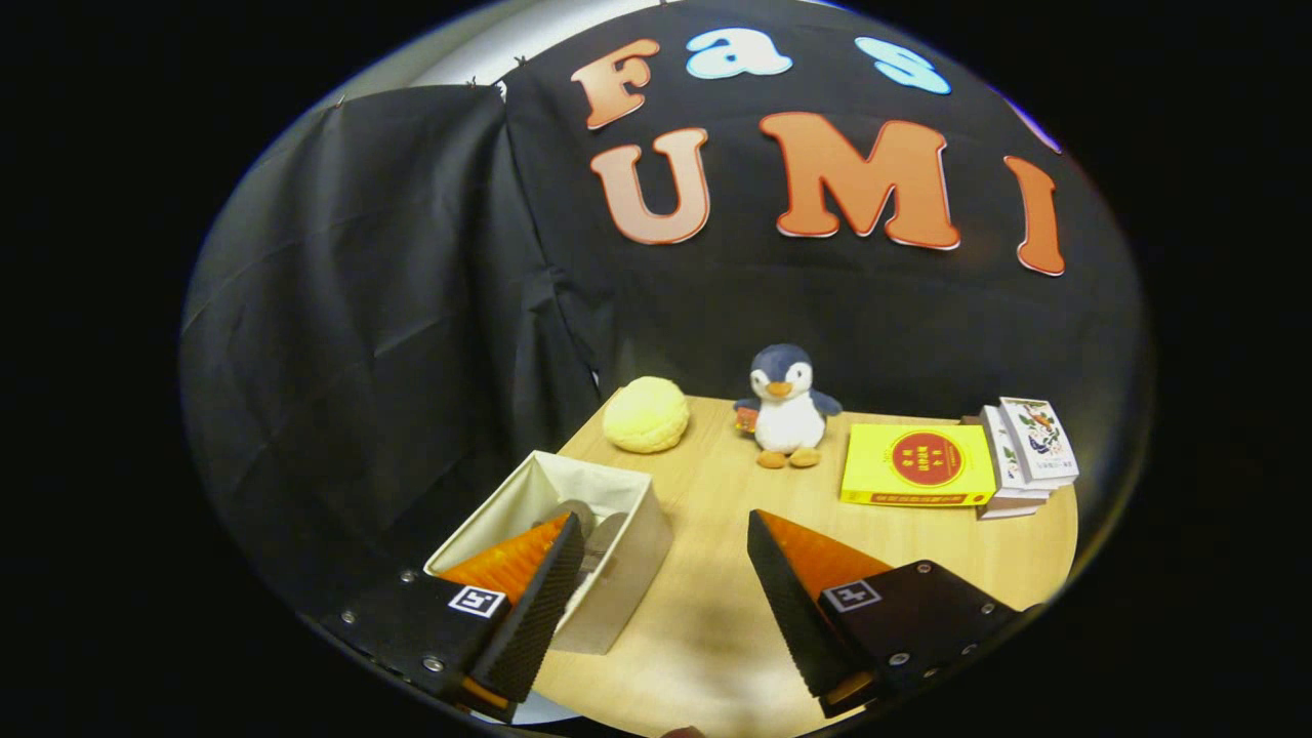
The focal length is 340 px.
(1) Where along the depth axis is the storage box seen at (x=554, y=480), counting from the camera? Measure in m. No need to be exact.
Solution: ~0.45 m
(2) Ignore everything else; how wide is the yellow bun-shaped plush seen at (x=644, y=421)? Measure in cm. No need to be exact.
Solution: ~15 cm
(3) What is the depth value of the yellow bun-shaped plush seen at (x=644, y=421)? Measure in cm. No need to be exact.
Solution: ~59 cm
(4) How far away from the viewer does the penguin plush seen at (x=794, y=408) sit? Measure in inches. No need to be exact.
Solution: ~20 in
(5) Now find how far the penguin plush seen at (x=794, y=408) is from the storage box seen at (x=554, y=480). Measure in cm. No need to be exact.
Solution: ~39 cm
